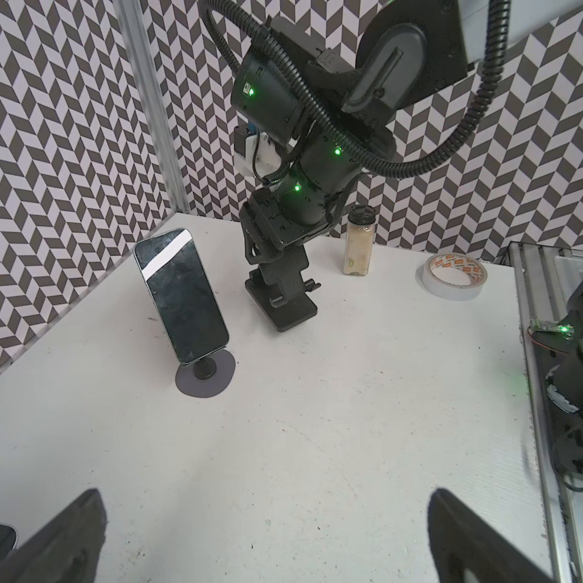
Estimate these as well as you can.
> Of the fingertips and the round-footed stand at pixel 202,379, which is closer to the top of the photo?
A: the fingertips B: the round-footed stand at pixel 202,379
B
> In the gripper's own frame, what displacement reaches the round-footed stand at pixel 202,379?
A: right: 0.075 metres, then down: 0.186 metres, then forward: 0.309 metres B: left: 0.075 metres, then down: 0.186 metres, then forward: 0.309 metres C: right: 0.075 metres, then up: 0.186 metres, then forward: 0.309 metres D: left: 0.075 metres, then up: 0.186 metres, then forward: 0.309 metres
B
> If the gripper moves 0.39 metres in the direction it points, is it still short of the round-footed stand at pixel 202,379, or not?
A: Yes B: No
B
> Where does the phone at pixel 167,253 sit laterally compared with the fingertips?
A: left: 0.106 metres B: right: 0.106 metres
A
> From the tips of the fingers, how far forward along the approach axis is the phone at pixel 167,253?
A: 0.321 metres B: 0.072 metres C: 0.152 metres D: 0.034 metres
A
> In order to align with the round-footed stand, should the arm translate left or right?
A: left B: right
A
